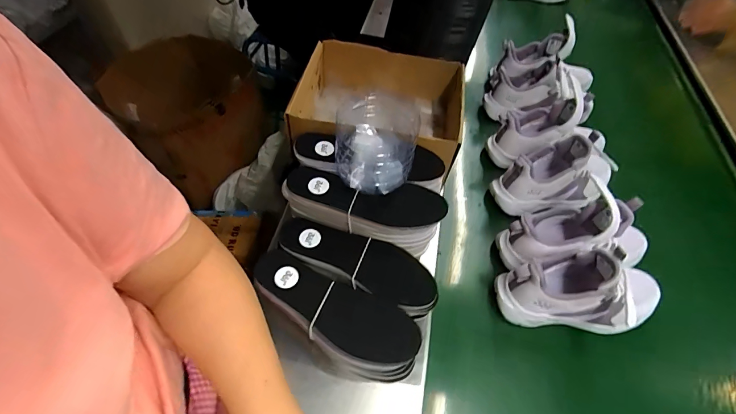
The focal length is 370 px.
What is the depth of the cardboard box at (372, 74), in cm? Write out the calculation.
Opposite edges: (292, 94), (462, 140)
Real span across the view: about 29.6 cm
Apparent span = sqrt((462 - 292)^2 + (140 - 94)^2) = 176 px
Distance = focal length * real span / apparent span = 370 * 29.6 / 176 = 62.2 cm
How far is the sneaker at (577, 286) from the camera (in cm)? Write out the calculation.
Opposite edges: (494, 290), (660, 290)
Real span across the view: about 22.1 cm
Apparent span = 660 - 494 = 166 px
Distance = focal length * real span / apparent span = 370 * 22.1 / 166 = 49.3 cm
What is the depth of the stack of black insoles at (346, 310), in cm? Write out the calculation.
Opposite edges: (252, 277), (416, 357)
Real span across the view: about 21.3 cm
Apparent span = sqrt((416 - 252)^2 + (357 - 277)^2) = 182 px
Distance = focal length * real span / apparent span = 370 * 21.3 / 182 = 43.3 cm
